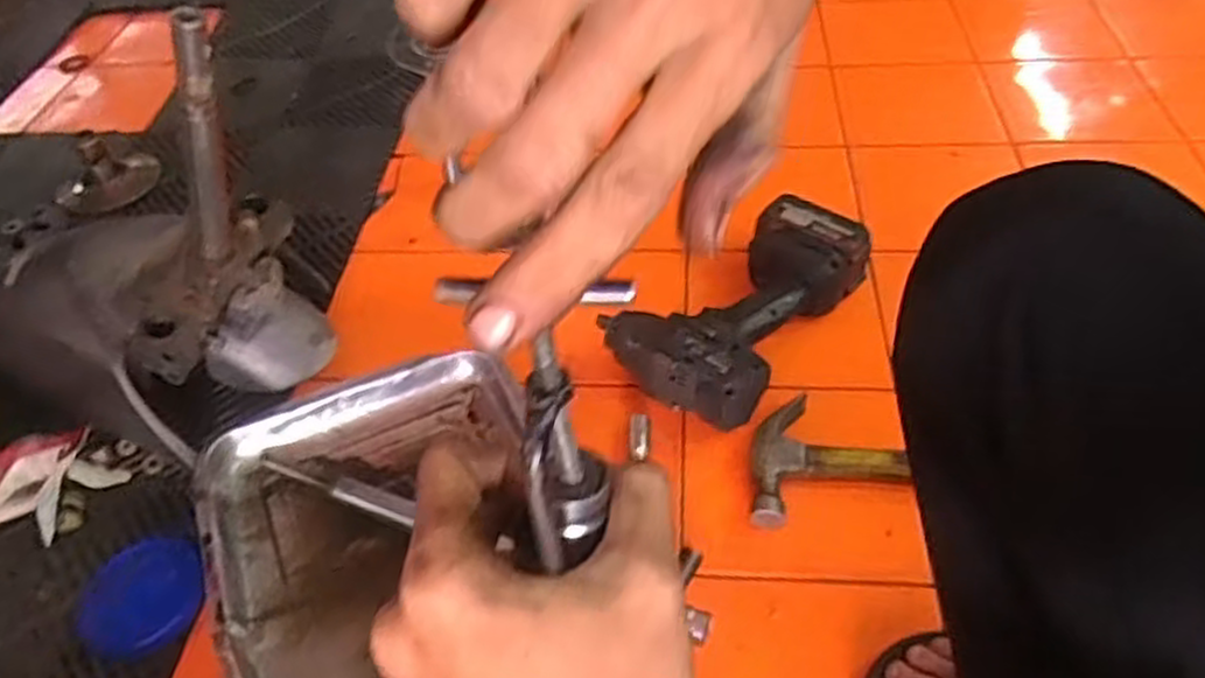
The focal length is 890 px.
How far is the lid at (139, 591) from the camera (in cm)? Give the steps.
Opposite edges: (80, 598), (202, 598)
Actual span ~ 10.4 cm
Span in the image = 202 - 80 = 122 px
Distance = focal length * actual span / span in the image = 890 * 10.4 / 122 = 75.9 cm
